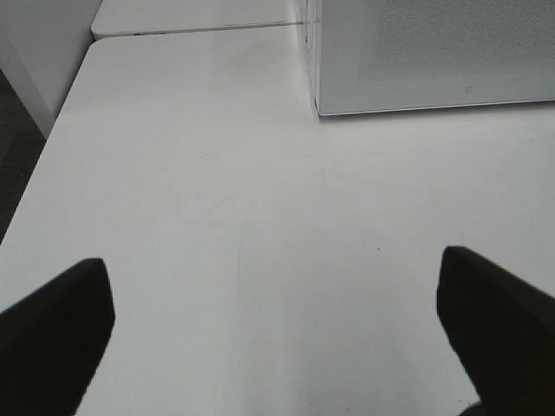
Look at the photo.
Let me check the distance from pixel column 387, row 309 to pixel column 349, row 385.
A) 226 millimetres B) 70 millimetres C) 126 millimetres D) 405 millimetres
Answer: B) 70 millimetres
How much distance separates the camera from pixel column 429, row 217?
A) 677 millimetres B) 419 millimetres
Answer: B) 419 millimetres
Can you tell me whether pixel column 391, row 17 or pixel column 349, row 385 is closer to the camera?
A) pixel column 391, row 17 B) pixel column 349, row 385
Answer: B) pixel column 349, row 385
checking depth order, pixel column 419, row 104 or pixel column 434, row 355 nearer the camera?
A) pixel column 434, row 355 B) pixel column 419, row 104
Answer: A) pixel column 434, row 355
How far is pixel column 391, row 17 located from pixel column 429, row 217?
A) 399 millimetres B) 198 millimetres
Answer: B) 198 millimetres
Estimate depth: pixel column 387, row 309.
A) 541 millimetres B) 1208 millimetres C) 362 millimetres D) 808 millimetres
Answer: C) 362 millimetres
